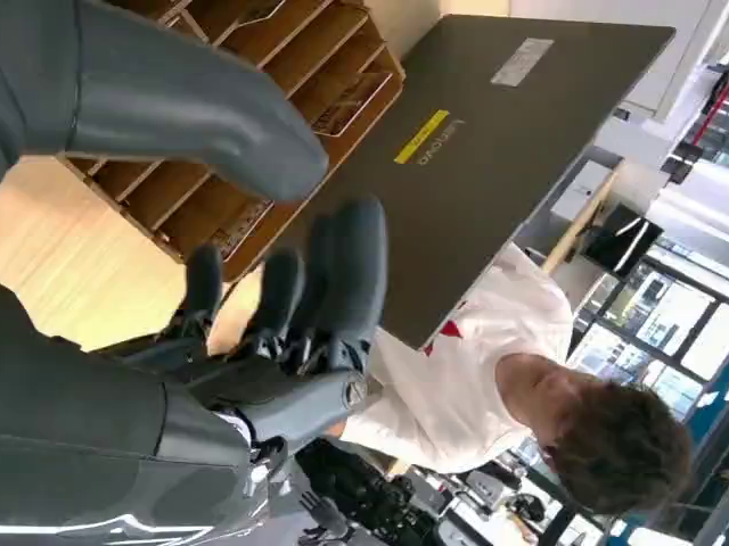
Depth ordering question: point [27, 238] in front of point [506, 493] relative to the camera? (yes/no) Answer: Yes.
Point [531, 159] closer than point [191, 26]? (yes/no) Answer: No.
Need depth of point [535, 101] from the camera. Measure in centimetres. Answer: 45.1 cm.
Can you estimate how far point [27, 238] is from point [506, 493] in centimetres? Answer: 422.2 cm.
How far away from the viewer does point [16, 180] sit in centimetres? Answer: 29.9 cm.
